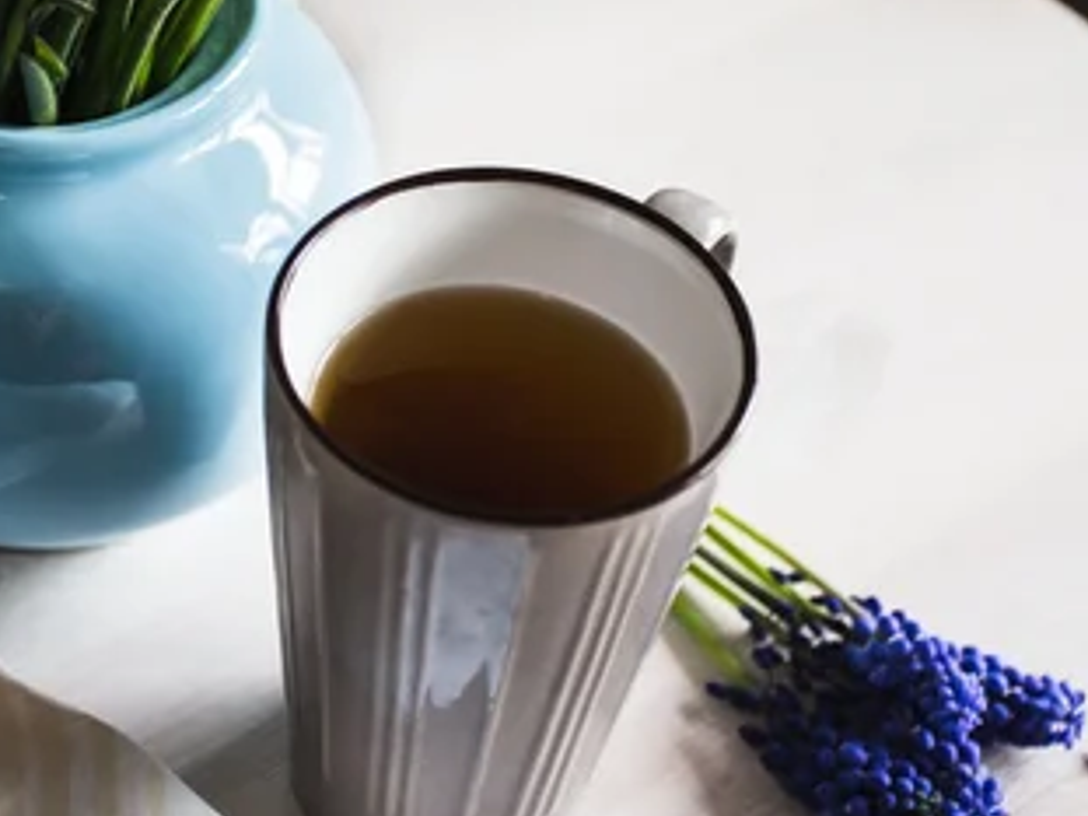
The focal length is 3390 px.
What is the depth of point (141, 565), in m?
0.70
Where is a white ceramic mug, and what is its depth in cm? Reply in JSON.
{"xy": [449, 597], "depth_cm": 56.9}
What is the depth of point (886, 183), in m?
0.81
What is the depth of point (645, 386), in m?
0.61
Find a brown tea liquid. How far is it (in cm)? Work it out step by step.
Location: (505, 404)
Edges: (320, 372), (690, 436)
Span in pixels = √((690 − 320)² + (436 − 372)²) = 375 px
True span ≈ 6.8 cm
Depth = focal length × true span / span in pixels = 3390 × 6.8 / 375 = 61.5 cm
